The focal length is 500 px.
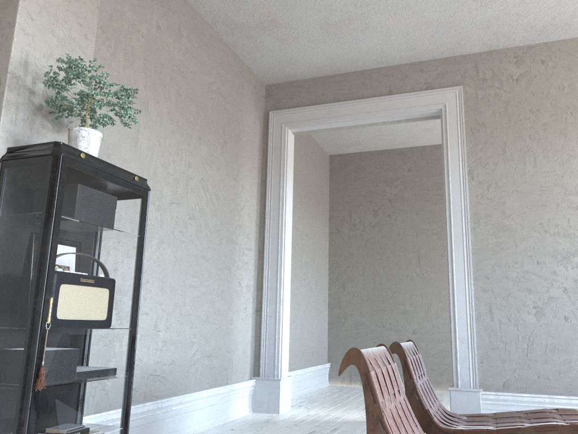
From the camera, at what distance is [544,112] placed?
436 centimetres

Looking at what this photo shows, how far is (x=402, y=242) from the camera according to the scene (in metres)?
6.89

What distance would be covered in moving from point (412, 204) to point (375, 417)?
5477mm

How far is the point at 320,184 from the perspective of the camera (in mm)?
7039

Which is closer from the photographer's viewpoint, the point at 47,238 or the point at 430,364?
the point at 47,238

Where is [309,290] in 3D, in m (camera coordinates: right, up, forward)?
(-0.01, -0.94, 6.37)

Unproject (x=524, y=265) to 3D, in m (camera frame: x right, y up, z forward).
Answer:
(1.78, -0.41, 4.16)

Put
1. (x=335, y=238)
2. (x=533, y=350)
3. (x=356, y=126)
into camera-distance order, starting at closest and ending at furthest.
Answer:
(x=533, y=350)
(x=356, y=126)
(x=335, y=238)

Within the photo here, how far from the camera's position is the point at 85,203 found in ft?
6.59

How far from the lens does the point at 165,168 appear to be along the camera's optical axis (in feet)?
11.7

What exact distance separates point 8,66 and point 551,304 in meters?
3.99

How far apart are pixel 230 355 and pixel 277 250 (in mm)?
1104

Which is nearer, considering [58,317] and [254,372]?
[58,317]

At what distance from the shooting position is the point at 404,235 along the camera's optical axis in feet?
22.7

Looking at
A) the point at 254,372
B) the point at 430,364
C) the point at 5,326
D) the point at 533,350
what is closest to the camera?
the point at 5,326

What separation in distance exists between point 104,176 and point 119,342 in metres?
0.72

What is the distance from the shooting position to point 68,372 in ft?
6.17

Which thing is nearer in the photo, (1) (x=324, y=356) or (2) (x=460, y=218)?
(2) (x=460, y=218)

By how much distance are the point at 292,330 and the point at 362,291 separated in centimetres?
154

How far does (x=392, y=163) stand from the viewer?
7.18 meters

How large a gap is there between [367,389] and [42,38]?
216cm

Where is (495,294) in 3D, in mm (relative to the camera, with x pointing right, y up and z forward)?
(1546, -645, 4185)

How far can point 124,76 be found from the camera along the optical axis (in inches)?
127
